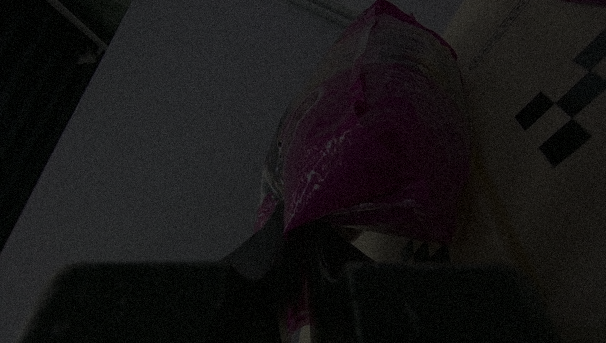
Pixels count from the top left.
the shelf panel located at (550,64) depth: 0.11 metres
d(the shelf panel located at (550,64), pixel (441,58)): 0.04 metres
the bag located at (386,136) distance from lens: 0.09 metres
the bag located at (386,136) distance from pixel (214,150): 0.55 metres
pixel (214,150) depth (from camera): 0.60 metres
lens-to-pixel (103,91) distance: 0.58 metres
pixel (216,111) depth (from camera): 0.60 metres
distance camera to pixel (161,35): 0.60 metres
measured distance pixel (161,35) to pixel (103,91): 0.16 metres
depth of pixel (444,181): 0.10 metres
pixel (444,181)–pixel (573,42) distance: 0.07 metres
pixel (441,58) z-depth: 0.13 metres
